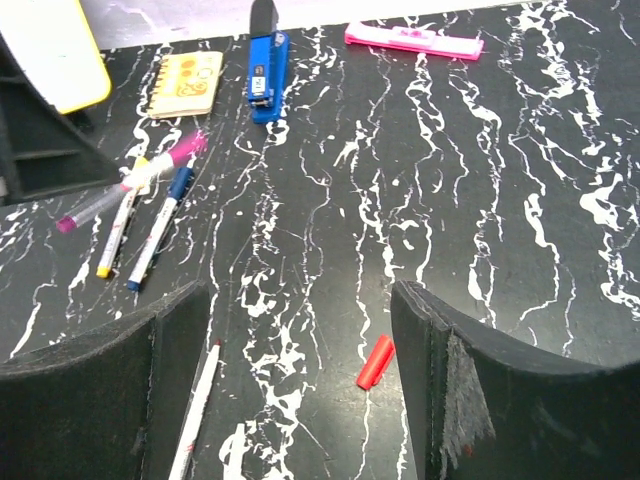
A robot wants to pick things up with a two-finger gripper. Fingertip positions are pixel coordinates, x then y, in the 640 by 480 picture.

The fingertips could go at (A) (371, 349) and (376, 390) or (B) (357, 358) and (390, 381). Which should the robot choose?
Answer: B

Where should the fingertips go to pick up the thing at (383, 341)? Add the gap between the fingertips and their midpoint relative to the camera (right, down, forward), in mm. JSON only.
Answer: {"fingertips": [[352, 408], [395, 321]], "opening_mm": 74, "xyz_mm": [42, 91, 300]}

